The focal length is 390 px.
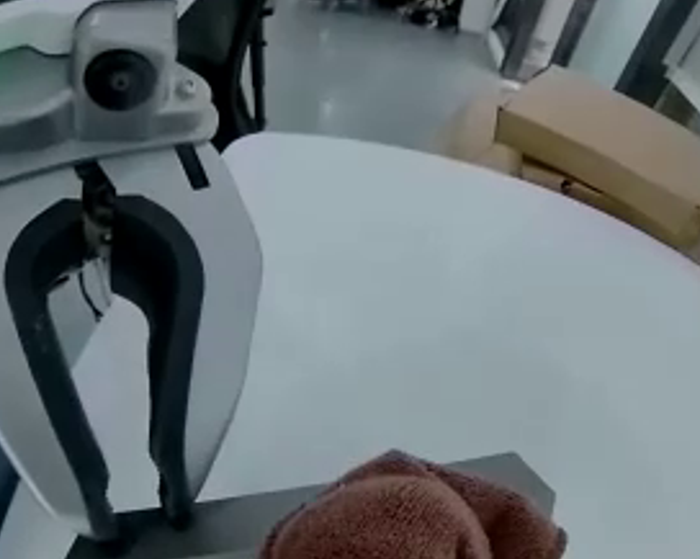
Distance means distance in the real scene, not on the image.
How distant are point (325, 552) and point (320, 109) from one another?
7.223 ft

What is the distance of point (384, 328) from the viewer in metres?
0.27

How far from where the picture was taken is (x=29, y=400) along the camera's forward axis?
8.2 centimetres

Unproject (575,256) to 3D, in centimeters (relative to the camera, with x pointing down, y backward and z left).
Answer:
(-3.2, -34.9, -21.0)

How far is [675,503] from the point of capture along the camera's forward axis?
19.9 centimetres

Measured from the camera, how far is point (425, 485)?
8.8 centimetres

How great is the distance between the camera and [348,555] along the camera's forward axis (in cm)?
7.4

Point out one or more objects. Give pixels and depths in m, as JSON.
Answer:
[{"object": "bunched red-brown cloth", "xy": [397, 549], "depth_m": 0.073}]

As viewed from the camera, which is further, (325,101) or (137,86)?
(325,101)

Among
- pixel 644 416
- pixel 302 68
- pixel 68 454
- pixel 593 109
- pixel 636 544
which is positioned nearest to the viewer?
pixel 68 454

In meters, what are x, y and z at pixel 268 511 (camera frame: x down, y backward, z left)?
(0.067, -0.100, 0.025)

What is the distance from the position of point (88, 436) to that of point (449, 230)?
31.4 cm

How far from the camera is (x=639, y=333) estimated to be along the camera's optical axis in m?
0.30

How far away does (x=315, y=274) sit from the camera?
0.30 m

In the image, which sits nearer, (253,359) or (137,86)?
(137,86)

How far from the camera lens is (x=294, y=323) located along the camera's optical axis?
272 mm

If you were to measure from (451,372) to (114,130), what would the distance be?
22.6 cm

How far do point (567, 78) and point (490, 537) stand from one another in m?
0.62
